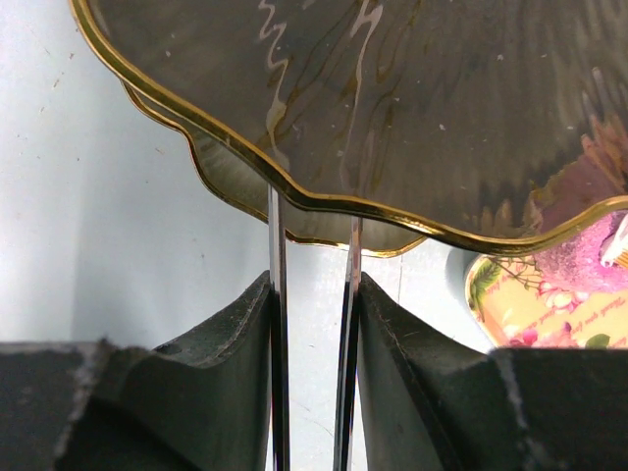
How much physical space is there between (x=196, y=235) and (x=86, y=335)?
3.29 inches

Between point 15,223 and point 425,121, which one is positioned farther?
point 15,223

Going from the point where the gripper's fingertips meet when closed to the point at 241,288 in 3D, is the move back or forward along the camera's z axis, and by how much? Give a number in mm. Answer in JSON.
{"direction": "forward", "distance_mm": 61}

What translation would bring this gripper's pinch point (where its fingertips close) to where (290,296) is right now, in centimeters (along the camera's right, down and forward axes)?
(-1.4, 1.6, 6.3)

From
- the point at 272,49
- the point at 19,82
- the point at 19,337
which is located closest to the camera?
the point at 272,49

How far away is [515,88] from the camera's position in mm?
71

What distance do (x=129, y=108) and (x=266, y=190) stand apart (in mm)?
86

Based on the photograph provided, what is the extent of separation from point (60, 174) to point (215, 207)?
3.10 inches

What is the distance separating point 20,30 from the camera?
7.02 inches

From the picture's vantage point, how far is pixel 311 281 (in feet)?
0.70

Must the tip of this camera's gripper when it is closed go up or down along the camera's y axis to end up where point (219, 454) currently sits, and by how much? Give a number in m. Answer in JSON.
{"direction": "down", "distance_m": 0.021}

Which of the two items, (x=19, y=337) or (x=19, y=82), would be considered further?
(x=19, y=337)

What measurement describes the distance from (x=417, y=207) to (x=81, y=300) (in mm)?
206

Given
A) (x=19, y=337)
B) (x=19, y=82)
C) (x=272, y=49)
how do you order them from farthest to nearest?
1. (x=19, y=337)
2. (x=19, y=82)
3. (x=272, y=49)

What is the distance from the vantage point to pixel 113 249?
7.91 inches

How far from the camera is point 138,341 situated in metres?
0.21

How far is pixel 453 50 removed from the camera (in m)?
0.07

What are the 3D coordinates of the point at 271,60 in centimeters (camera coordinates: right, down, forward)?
(-0.8, -2.9, 6.2)

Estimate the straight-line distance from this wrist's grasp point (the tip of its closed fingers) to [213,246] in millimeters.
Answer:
79

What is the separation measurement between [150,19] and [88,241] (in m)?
0.17

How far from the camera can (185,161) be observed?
195 millimetres

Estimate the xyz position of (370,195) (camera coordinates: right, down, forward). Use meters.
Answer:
(0.008, -0.007, 0.062)

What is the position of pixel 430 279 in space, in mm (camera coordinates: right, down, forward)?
(63, 23, 217)

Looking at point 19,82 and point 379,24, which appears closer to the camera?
point 379,24

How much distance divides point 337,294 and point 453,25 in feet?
0.53

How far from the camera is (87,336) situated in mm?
209

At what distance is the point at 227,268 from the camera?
0.21 m
